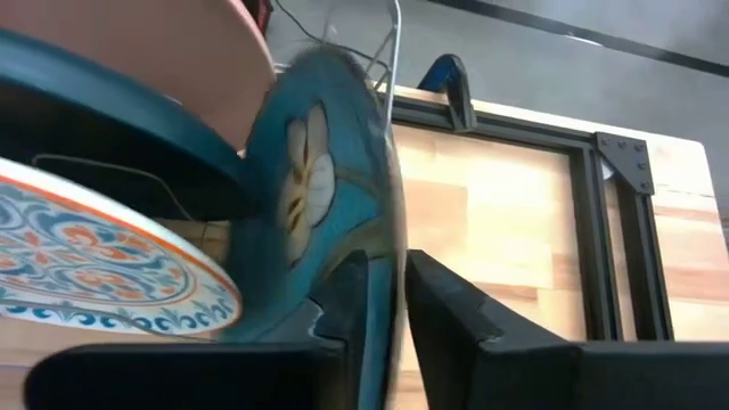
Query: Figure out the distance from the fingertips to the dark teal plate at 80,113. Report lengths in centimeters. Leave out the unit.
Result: 11.5
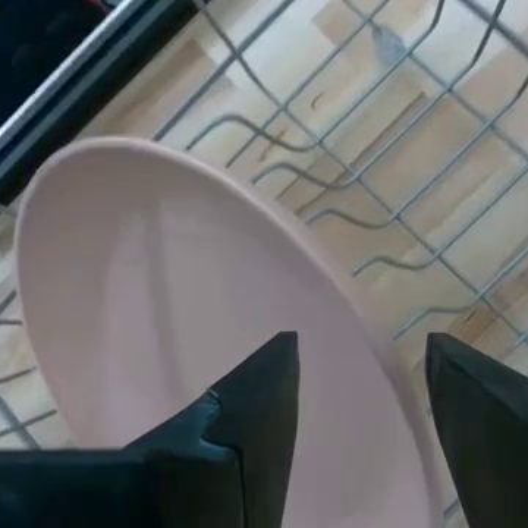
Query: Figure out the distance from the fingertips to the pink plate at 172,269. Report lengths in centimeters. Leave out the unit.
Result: 10.0
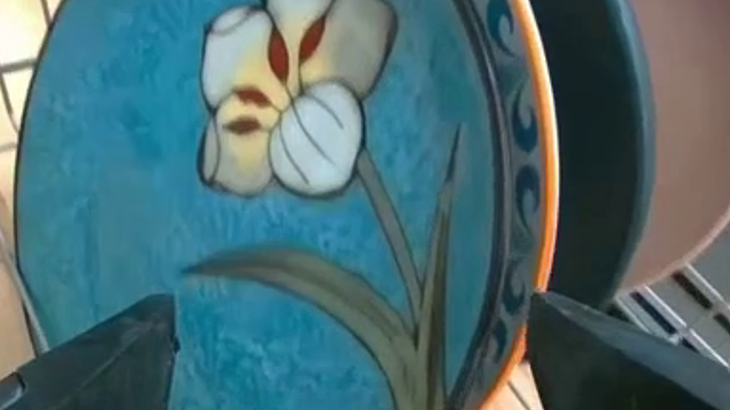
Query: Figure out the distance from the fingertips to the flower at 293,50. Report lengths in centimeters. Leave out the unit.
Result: 10.4
